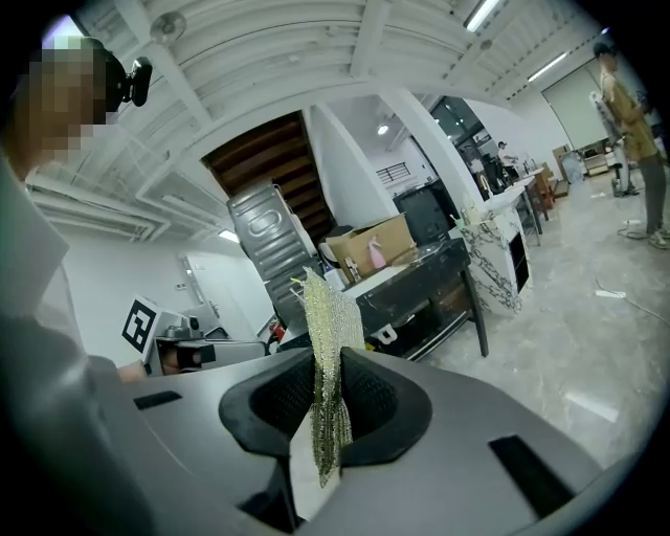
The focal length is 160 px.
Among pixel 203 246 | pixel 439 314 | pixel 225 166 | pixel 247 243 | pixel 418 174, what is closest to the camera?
pixel 439 314

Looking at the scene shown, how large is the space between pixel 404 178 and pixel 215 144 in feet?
20.95

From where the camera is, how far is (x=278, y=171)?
1893 mm

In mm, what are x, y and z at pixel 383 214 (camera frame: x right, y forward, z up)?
(494, 1461, 530)

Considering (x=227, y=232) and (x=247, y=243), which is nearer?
(x=247, y=243)

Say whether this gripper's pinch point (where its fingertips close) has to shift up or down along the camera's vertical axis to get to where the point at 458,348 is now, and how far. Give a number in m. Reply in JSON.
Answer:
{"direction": "down", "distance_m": 0.563}

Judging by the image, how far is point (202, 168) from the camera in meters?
1.25

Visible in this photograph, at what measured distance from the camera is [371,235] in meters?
1.10

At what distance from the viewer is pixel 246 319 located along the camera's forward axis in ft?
10.23

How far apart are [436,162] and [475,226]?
3.242 feet

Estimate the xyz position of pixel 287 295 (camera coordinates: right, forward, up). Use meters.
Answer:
(-0.389, 1.305, -0.234)

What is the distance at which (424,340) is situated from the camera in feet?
2.67

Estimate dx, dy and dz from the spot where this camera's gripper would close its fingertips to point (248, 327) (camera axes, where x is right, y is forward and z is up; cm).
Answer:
(-180.2, 293.7, -121.1)

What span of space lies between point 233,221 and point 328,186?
174.4 centimetres

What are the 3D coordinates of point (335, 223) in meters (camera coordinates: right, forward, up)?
(0.048, 3.111, 0.901)

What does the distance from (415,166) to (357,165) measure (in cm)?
606.2

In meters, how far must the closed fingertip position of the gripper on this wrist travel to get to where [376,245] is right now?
1.06

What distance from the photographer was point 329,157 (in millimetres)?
1824

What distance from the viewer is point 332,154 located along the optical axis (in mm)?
1703

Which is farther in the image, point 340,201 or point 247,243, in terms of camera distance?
point 340,201

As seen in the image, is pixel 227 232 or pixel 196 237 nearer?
pixel 196 237

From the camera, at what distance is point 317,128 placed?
5.240ft

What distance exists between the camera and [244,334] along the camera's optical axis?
272.7cm

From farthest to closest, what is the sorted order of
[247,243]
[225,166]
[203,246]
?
[203,246] → [225,166] → [247,243]

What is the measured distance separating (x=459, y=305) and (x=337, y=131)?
2060mm

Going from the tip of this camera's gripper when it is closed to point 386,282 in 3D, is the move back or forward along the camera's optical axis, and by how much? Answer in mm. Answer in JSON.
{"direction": "forward", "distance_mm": 581}

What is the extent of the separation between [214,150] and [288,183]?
42.92 inches
